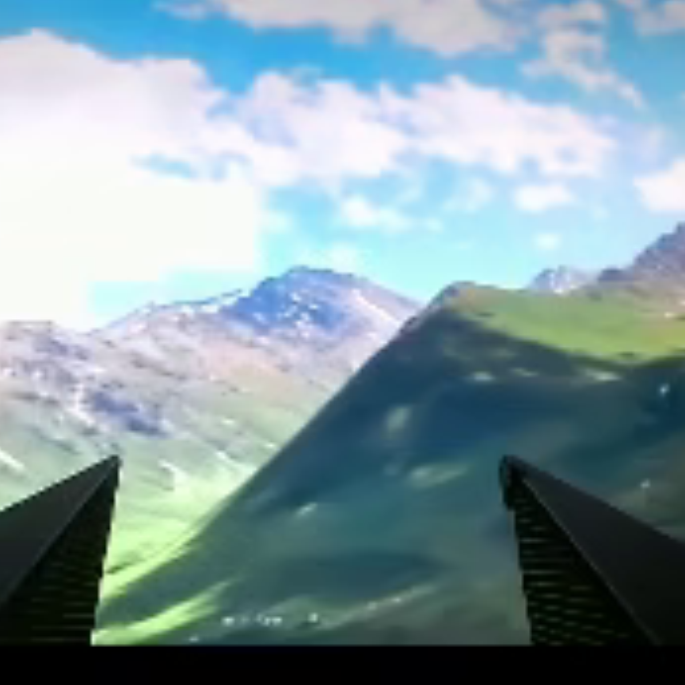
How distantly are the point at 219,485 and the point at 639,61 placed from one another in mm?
335

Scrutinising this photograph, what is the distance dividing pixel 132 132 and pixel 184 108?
0.030m

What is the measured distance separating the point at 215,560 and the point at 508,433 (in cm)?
15.0

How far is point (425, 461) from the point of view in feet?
1.469

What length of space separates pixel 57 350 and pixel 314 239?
13.7 centimetres

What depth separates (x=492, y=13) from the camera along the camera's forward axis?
21.30 inches

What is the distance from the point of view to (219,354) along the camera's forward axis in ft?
1.481

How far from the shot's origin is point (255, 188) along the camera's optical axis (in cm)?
48.3

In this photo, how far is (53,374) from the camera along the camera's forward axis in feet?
1.429

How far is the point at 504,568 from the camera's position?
1.427 feet

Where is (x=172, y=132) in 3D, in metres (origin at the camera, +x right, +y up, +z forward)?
(-0.088, 0.109, 0.487)

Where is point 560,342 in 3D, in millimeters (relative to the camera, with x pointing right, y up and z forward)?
(108, 0, 479)

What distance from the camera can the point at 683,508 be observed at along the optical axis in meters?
0.457

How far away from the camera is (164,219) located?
0.469 metres

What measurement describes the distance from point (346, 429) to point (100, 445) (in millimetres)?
113

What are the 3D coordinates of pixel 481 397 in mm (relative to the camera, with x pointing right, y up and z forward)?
(66, -27, 462)

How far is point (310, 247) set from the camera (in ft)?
1.565

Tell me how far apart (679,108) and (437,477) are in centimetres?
25.6
